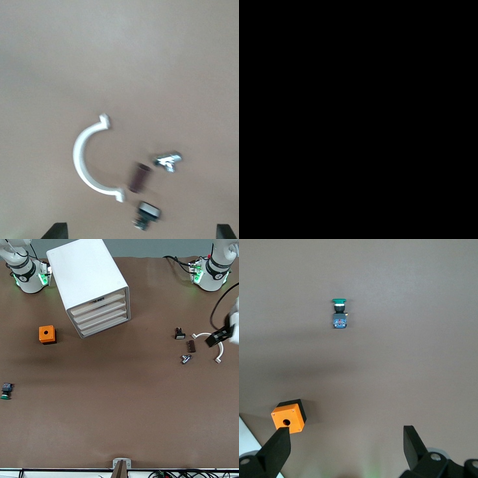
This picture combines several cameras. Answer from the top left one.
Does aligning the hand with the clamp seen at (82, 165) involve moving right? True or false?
false
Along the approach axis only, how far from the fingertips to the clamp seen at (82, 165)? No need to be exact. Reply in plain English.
About 42 centimeters.
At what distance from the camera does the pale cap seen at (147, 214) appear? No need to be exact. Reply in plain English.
I'd estimate 56 centimeters.
